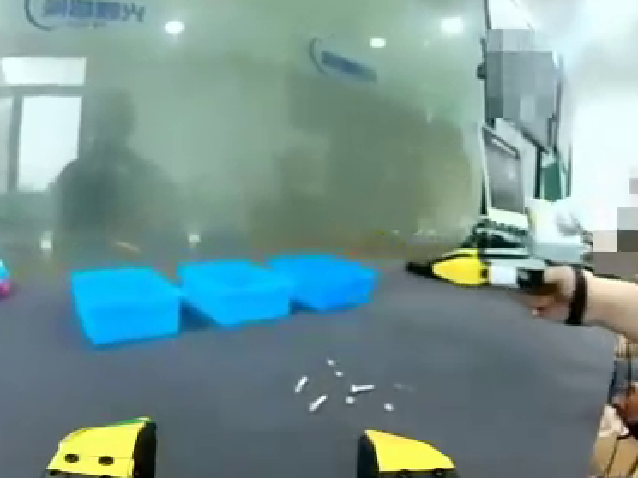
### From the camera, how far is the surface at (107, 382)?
That's 26 cm.

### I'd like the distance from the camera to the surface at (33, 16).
I'd estimate 41 cm.

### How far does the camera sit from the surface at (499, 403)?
Maybe 30 cm.

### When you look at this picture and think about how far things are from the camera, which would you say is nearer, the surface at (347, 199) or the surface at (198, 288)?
I'd say the surface at (198, 288).

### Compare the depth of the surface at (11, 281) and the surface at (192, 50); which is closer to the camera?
Looks like the surface at (11, 281).

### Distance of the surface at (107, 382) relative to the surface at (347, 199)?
Just about 77 cm.

